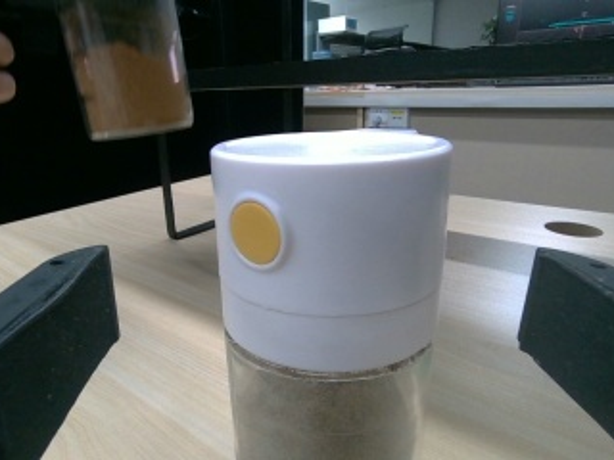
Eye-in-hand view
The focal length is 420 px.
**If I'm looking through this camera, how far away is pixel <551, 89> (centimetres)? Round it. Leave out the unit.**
144

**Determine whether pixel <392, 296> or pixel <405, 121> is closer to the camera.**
pixel <392, 296>

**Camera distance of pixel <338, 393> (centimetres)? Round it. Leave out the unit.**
10

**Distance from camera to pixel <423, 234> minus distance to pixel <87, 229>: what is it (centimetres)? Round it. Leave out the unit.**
-39

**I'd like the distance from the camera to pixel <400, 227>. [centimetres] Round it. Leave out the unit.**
9

